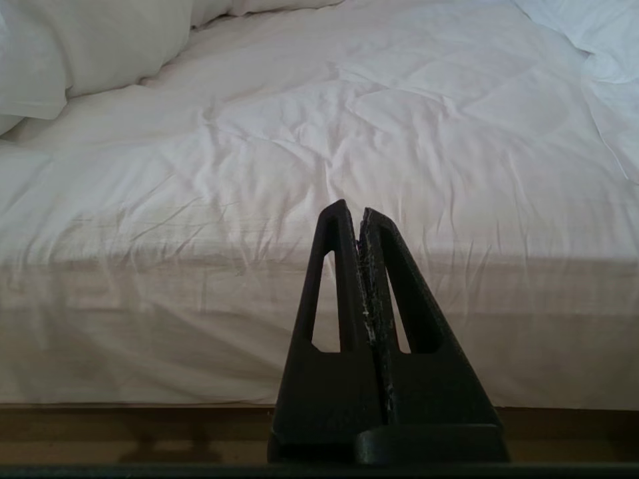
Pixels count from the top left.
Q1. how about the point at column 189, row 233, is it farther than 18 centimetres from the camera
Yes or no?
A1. Yes

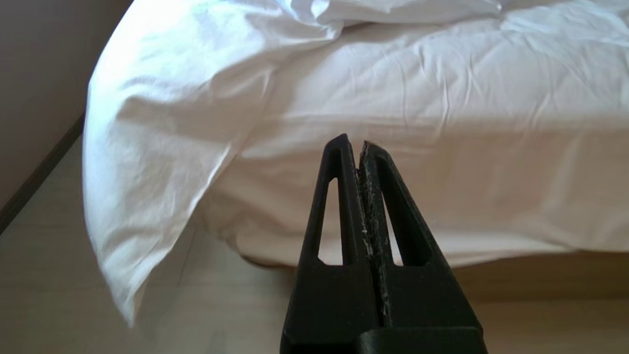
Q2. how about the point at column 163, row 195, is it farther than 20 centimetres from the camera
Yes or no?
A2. Yes

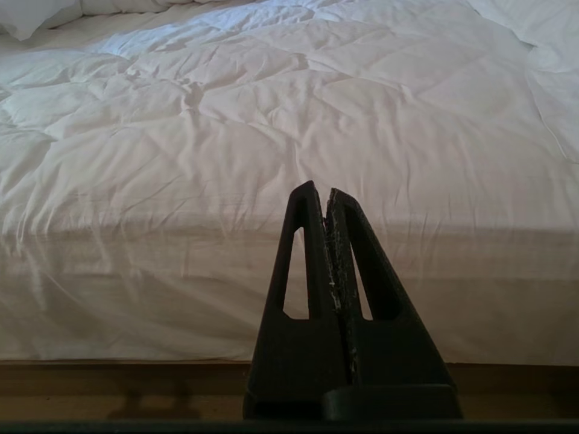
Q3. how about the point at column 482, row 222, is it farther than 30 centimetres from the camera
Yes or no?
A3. Yes

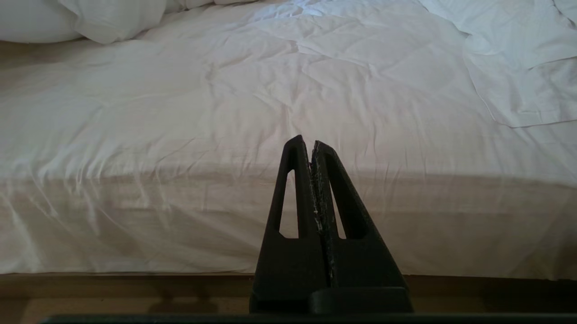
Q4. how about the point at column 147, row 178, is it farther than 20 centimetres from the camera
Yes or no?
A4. Yes

